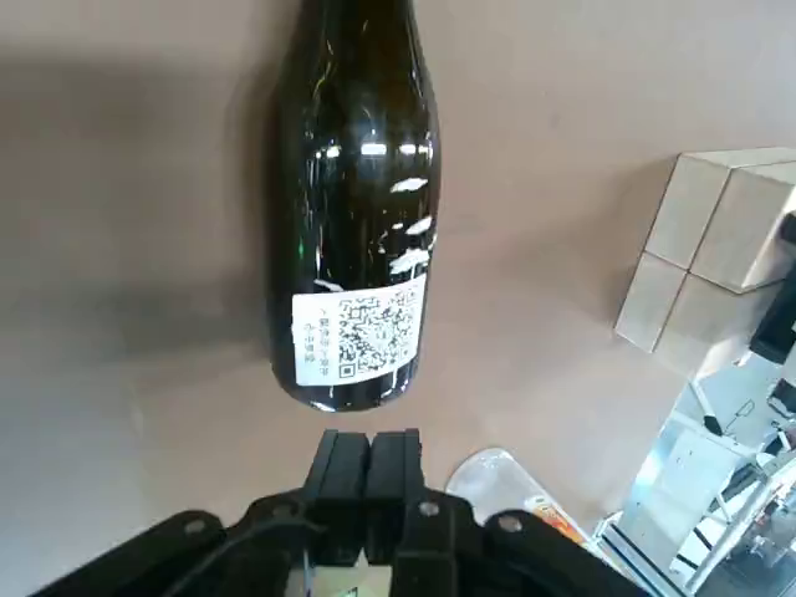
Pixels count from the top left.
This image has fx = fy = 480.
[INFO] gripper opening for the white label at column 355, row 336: 0.063 m
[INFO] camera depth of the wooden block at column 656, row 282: 0.484 m
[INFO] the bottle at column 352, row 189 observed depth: 0.196 m
